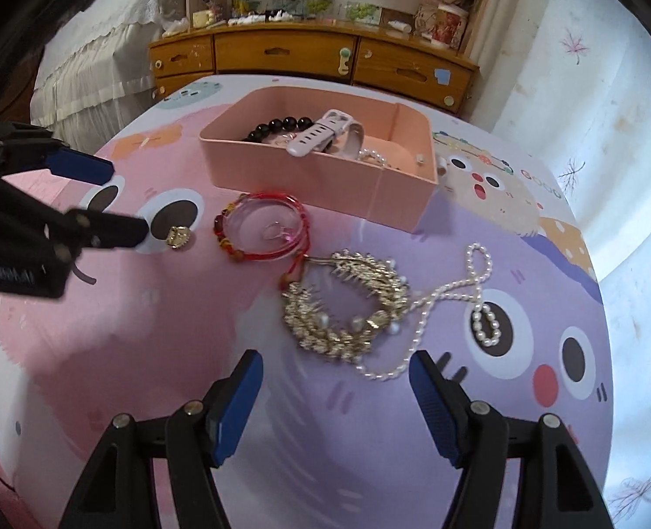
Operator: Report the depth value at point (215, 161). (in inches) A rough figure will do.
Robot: 7 inches, roughly.
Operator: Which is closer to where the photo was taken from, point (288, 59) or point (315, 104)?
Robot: Pretty sure it's point (315, 104).
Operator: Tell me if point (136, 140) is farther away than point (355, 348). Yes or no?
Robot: Yes
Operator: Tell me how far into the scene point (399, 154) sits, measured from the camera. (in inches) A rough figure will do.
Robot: About 10 inches from the camera.
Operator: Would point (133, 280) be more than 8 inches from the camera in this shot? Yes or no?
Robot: No
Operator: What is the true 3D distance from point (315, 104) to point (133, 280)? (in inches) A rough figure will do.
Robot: Close to 9 inches.
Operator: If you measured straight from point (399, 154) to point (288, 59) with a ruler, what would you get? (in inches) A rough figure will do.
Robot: 28 inches
